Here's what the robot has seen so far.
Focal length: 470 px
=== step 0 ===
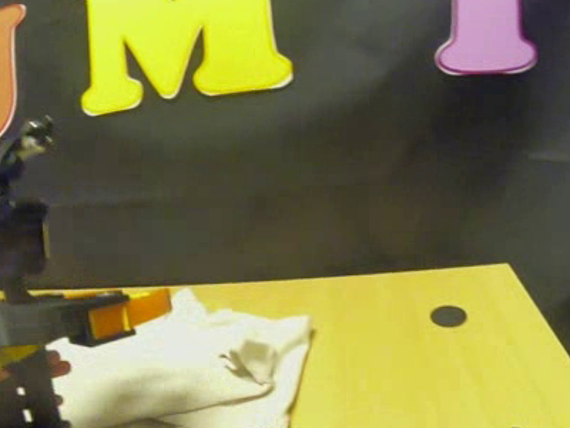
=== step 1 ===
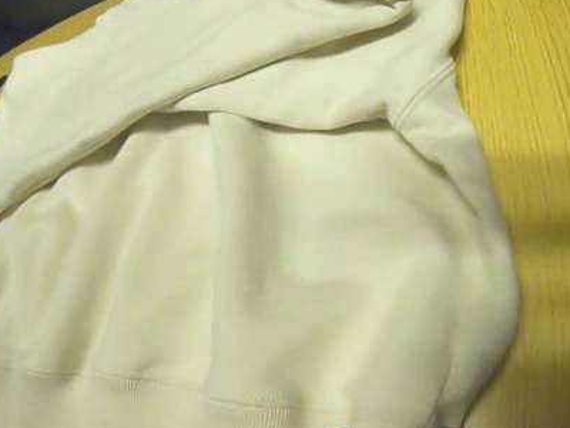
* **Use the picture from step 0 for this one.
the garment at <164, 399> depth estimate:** 49 cm
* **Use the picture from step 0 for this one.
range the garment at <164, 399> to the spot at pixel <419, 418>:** 30 cm
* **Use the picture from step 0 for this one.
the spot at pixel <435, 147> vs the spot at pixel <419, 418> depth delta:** 23 cm
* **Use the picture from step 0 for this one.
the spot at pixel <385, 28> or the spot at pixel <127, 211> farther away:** the spot at pixel <127, 211>
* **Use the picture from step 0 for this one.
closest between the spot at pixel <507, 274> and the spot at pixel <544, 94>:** the spot at pixel <544, 94>
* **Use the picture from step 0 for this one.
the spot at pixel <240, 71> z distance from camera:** 66 cm
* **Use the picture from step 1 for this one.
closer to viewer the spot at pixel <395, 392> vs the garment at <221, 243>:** the spot at pixel <395, 392>
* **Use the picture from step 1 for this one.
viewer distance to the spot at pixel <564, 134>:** 17 cm
